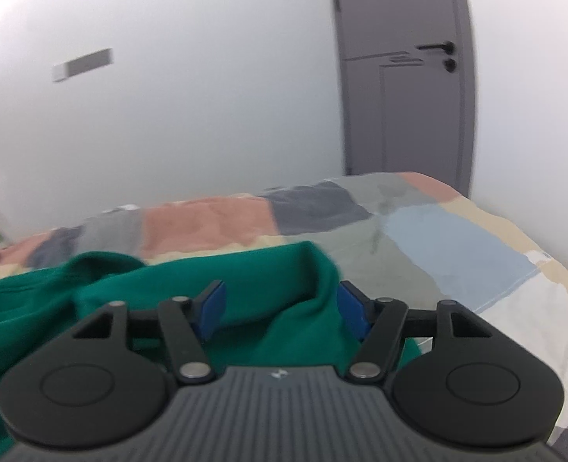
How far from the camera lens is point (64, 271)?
295 mm

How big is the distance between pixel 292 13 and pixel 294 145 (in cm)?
79.9

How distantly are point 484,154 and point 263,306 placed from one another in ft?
3.140

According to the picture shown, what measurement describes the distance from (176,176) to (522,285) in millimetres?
1583

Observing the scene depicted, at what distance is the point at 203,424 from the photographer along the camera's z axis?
0.043m

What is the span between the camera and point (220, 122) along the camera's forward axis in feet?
4.835

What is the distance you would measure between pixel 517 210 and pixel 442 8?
76.9 centimetres

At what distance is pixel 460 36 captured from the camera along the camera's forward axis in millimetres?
709

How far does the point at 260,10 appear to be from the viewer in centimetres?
126.6

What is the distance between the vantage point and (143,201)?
152.0 cm

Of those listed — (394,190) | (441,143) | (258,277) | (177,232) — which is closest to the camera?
(258,277)

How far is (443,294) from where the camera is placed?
294 mm

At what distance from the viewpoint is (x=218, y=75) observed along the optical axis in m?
1.368

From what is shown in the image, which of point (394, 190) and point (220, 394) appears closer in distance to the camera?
point (220, 394)

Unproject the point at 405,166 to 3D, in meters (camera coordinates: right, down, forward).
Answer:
(0.559, -0.295, 1.242)

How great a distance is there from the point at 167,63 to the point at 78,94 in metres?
0.538

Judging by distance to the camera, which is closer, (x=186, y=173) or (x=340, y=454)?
(x=340, y=454)

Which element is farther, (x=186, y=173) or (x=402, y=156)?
(x=186, y=173)

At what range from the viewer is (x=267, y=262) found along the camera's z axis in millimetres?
244

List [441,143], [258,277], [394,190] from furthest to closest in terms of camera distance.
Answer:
[441,143]
[394,190]
[258,277]

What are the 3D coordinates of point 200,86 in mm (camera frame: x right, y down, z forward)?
(-442, -760, 1367)

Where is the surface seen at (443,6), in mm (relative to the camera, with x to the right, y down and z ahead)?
(590, -819, 713)

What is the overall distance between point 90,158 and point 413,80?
5.496 feet
